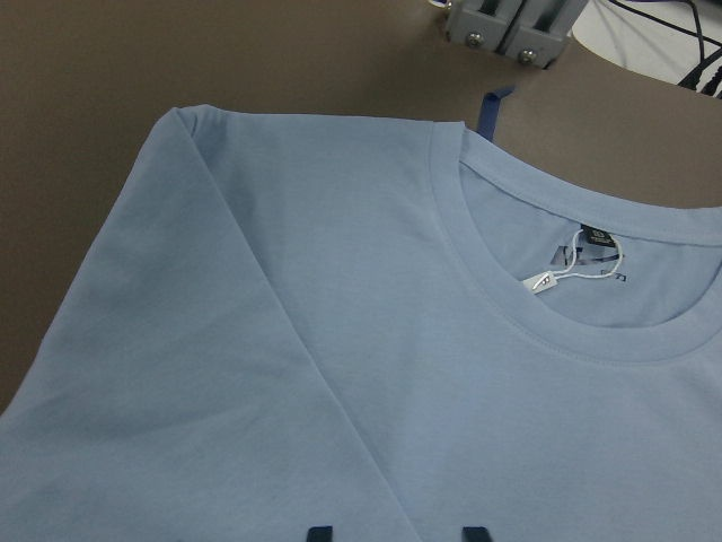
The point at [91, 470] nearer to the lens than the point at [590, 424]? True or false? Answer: True
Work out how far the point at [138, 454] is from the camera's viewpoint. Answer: Along the camera's viewing axis, the point at [138, 454] is 20.1 cm out.
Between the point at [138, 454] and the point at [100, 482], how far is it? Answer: Measured in 3D, the distance from the point at [100, 482] to the point at [138, 454] is 1.5 cm.
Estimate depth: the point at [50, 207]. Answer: The picture puts the point at [50, 207] at a depth of 23.3 cm.
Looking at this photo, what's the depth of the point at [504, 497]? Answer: Judging by eye, the point at [504, 497] is 21.9 cm from the camera.
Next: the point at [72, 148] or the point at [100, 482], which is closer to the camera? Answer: Comparing the point at [72, 148] and the point at [100, 482], the smaller distance from the camera belongs to the point at [100, 482].
